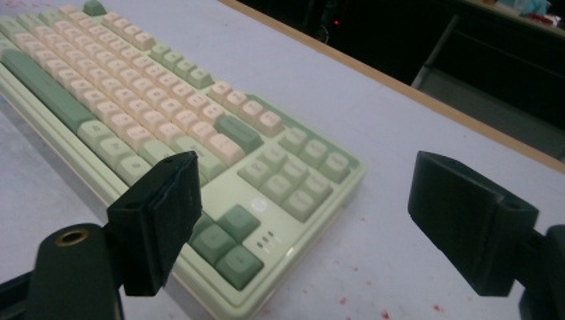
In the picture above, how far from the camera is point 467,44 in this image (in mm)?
1398

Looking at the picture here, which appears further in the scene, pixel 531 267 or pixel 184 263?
pixel 184 263

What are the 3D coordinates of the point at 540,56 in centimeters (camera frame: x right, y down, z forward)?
(109.5, -43.6, 122.0)

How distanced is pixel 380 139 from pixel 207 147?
0.661 ft

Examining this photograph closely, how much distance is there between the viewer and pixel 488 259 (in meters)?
0.07

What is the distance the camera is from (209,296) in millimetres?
146

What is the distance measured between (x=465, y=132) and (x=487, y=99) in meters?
1.39

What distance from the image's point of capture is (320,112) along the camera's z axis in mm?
338

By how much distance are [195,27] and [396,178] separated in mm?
365

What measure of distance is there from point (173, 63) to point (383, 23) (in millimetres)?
1712

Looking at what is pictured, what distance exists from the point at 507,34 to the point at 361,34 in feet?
2.55

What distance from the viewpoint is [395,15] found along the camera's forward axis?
1610mm

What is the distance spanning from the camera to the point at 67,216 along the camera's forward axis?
178 millimetres

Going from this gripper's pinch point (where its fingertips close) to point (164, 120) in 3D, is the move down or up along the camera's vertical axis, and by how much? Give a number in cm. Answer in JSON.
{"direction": "up", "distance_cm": 3.6}

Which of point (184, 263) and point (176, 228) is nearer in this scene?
point (176, 228)

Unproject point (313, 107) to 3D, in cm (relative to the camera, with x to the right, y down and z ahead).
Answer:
(3.8, -6.2, 34.3)

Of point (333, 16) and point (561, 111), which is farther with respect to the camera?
point (333, 16)

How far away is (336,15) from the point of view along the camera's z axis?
74.25 inches

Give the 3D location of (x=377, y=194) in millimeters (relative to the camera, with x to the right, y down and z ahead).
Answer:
(86, 31, 259)

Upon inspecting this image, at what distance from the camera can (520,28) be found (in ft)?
3.54

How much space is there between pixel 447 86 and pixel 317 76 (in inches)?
56.74

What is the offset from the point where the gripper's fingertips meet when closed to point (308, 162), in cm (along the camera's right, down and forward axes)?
(1.1, -0.5, 10.7)

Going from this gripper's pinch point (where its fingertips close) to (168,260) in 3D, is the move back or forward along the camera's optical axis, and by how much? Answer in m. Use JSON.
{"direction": "back", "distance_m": 0.038}

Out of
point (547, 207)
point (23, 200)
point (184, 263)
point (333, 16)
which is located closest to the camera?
point (184, 263)

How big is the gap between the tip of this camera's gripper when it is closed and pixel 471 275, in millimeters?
60

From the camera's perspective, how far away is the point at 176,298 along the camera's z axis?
0.16 m

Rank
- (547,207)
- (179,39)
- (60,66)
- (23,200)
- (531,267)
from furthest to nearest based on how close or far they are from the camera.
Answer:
(179,39), (547,207), (60,66), (23,200), (531,267)
